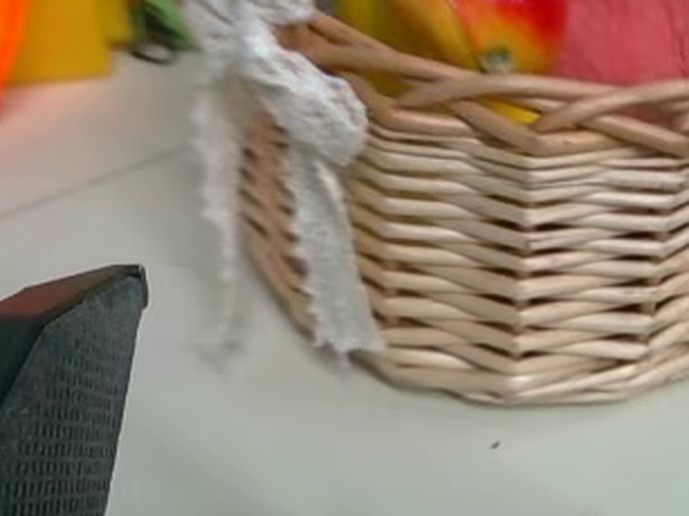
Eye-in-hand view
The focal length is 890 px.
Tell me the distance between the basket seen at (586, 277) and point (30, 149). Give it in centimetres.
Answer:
~24.8 centimetres
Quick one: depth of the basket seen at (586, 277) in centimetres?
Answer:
~22.0 centimetres
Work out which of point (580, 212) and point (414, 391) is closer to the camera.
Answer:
point (580, 212)
